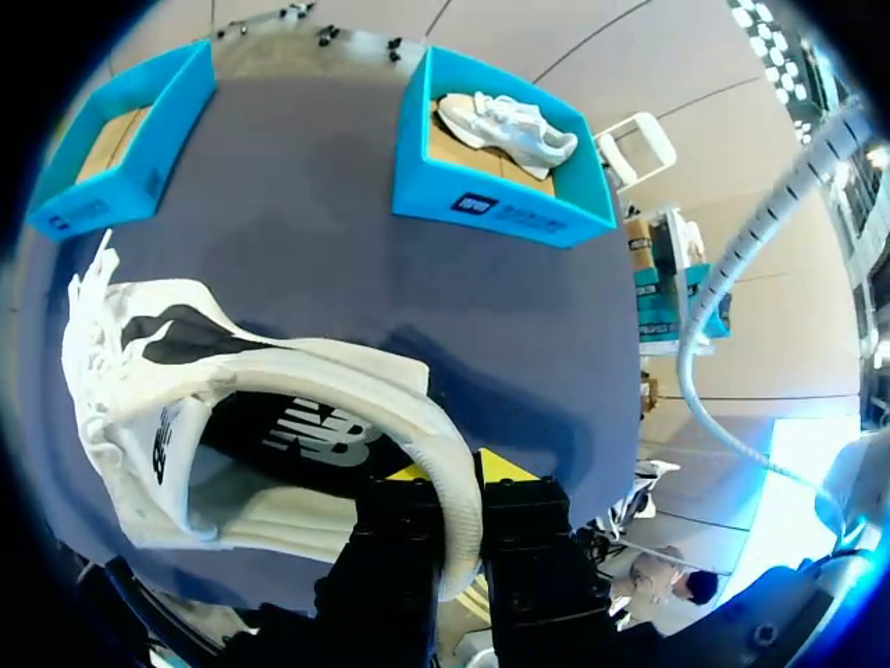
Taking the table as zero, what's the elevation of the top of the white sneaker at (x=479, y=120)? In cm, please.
12.0 centimetres
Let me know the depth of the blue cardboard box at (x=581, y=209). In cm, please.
51.9 centimetres
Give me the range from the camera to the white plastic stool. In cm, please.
129.0 centimetres
